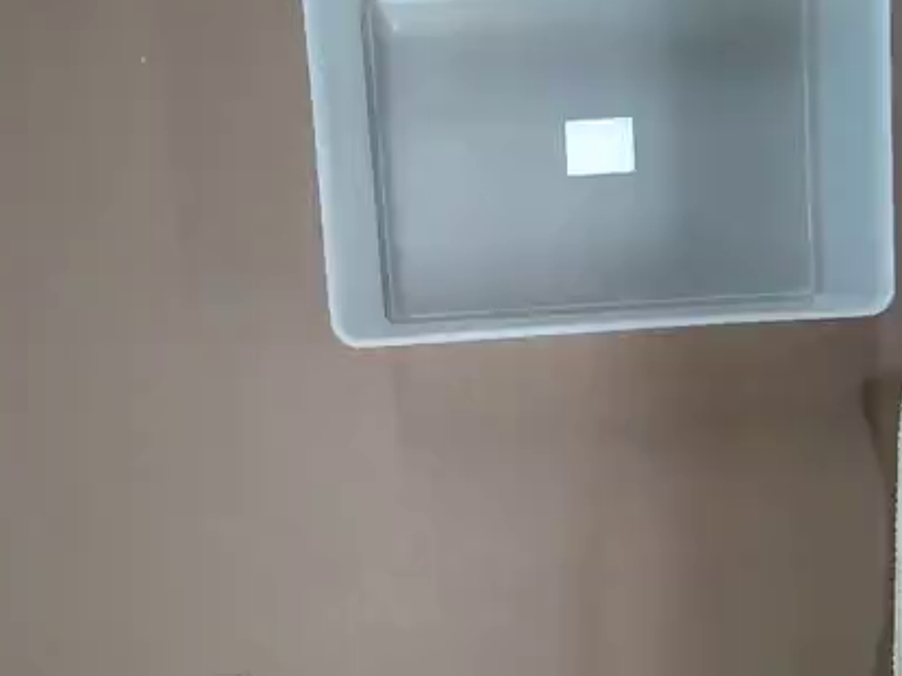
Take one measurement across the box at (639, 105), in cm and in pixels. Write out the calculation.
Real span ≈ 32.3 cm
Endpoints: (316, 125), (889, 91)
Apparent span = √((889 − 316)² + (125 − 91)²) = 574 px
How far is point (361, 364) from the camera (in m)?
0.582
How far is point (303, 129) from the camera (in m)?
0.562
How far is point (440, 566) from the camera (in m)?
0.600
